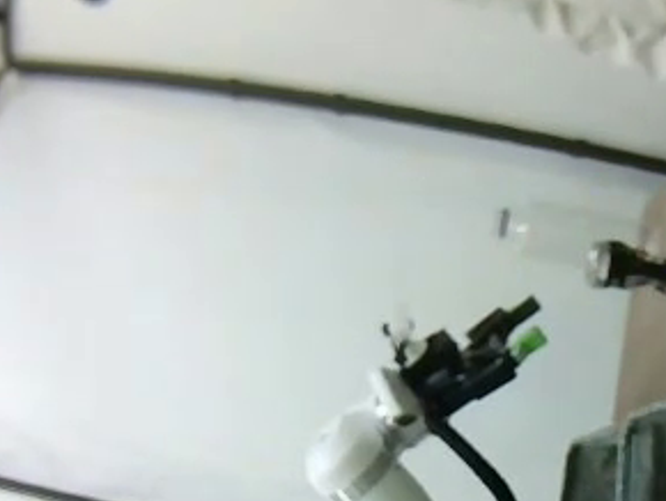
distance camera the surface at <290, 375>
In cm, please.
Along the camera's viewing axis, the surface at <290, 375> is 157.3 centimetres out.
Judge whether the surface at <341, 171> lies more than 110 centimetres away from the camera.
yes
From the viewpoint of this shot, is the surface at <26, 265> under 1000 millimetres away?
no
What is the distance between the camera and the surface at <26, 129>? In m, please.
The estimated depth of the surface at <26, 129> from the camera is 1.764 metres.
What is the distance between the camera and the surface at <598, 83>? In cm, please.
The surface at <598, 83> has a depth from the camera of 160.0 centimetres.
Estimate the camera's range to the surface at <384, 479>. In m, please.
The distance between the lens and the surface at <384, 479> is 0.946 metres.
